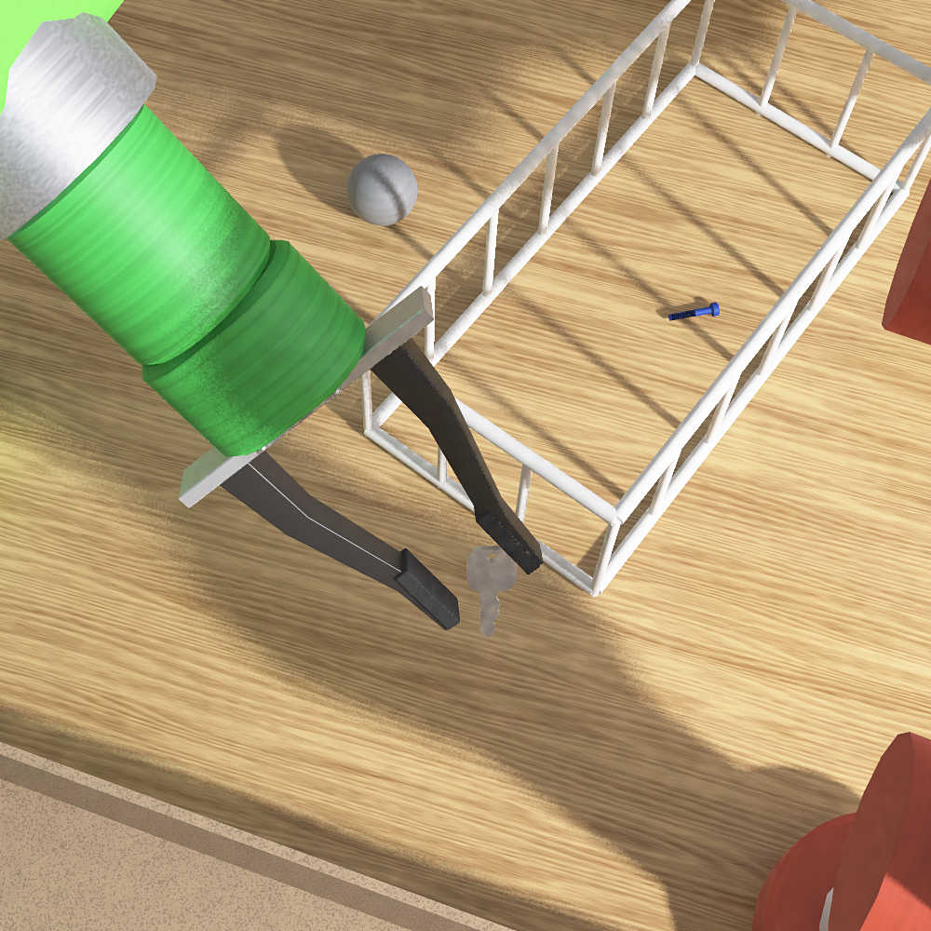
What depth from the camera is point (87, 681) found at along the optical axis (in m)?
0.721

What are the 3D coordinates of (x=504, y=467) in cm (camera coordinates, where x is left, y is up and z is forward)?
(-2.0, -0.1, 77.7)

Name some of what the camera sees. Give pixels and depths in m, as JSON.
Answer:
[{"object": "ball", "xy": [382, 189], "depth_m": 0.807}]

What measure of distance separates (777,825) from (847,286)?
0.310 meters

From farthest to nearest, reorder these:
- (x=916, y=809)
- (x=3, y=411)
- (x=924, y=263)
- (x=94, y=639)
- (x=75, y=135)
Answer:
(x=3, y=411) > (x=94, y=639) > (x=924, y=263) > (x=916, y=809) > (x=75, y=135)

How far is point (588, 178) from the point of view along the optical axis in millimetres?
848

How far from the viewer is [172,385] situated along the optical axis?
50.0cm

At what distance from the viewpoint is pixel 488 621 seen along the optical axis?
58.7 cm

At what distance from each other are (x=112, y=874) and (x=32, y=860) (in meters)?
0.038

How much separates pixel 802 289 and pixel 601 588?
0.583 feet

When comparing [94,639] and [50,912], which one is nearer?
[50,912]

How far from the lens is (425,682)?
725mm

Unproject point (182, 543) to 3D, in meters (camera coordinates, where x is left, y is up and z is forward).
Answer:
(0.144, -0.040, 0.753)

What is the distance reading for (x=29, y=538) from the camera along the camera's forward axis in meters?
0.752

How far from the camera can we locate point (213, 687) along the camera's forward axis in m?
0.721

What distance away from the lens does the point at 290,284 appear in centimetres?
49.4

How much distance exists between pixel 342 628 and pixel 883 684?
0.271 m

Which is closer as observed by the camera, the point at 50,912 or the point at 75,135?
the point at 75,135
